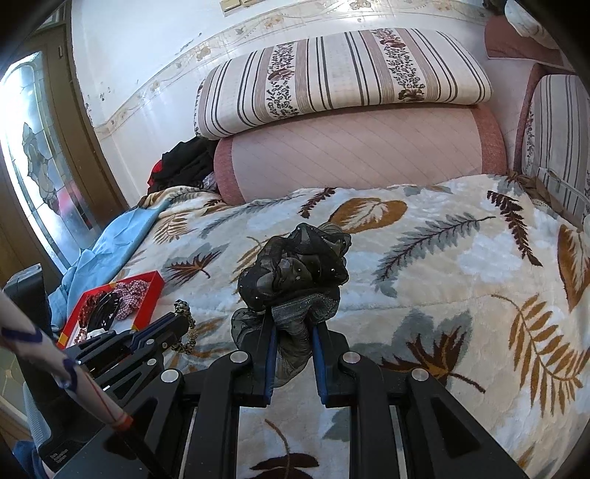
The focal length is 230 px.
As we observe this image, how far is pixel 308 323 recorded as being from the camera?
0.344ft

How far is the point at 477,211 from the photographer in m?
0.281

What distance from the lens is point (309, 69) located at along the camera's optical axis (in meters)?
0.375

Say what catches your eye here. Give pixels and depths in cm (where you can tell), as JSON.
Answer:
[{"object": "sleeve", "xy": [48, 361]}, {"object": "tray", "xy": [148, 302], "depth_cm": 30.2}, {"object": "large black sheer scrunchie", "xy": [295, 265], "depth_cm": 10.8}]

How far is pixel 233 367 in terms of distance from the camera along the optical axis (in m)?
0.070

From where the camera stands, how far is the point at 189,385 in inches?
2.50

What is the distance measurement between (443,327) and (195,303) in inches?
12.39

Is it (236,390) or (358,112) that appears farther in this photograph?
(358,112)

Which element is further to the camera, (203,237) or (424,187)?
(203,237)

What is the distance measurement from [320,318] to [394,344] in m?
0.133

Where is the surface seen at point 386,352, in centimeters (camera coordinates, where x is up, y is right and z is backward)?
(-9.2, 8.9, -18.4)

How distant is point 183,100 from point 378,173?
0.828 m

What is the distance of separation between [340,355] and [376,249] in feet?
0.784

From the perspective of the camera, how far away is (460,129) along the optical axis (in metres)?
0.337

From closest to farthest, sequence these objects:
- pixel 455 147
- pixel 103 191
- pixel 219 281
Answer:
pixel 219 281
pixel 455 147
pixel 103 191

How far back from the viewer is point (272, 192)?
554 mm

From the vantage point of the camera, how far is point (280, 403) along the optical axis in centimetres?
17.3

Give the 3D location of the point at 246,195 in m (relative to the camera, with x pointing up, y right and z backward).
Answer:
(0.156, -0.121, -0.583)
